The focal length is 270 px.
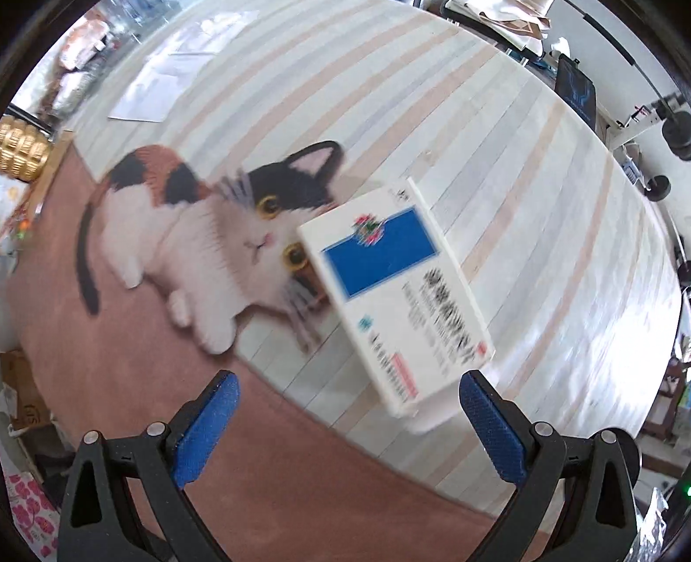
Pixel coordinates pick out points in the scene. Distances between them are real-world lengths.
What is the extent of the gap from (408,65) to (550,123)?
0.605 feet

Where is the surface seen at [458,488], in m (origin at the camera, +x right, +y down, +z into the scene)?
(0.106, 0.191, 0.178)

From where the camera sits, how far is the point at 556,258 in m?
0.199

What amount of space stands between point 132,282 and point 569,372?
0.436 m

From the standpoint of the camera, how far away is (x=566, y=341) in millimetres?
192

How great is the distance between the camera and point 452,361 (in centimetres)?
14.8

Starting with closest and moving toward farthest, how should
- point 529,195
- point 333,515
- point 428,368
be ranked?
1. point 428,368
2. point 333,515
3. point 529,195

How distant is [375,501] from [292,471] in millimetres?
79

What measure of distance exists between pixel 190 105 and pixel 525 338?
405 millimetres

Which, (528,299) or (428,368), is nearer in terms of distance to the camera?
(428,368)

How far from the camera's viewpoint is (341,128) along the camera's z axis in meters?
0.207

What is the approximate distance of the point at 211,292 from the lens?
19.4cm

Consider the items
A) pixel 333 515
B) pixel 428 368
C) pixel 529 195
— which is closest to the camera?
pixel 428 368

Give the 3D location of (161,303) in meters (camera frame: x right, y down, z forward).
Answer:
(-0.159, 0.017, 0.193)

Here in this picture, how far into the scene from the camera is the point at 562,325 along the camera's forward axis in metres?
0.193

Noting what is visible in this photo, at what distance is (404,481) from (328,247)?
0.663 ft

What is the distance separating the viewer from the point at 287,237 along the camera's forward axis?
0.648 ft

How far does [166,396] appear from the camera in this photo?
18.5 centimetres

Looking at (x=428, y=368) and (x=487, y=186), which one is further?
(x=487, y=186)

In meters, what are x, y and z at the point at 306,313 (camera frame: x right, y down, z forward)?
(-0.028, 0.024, 0.193)

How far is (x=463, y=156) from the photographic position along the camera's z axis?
0.675ft

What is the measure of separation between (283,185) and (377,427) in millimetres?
204
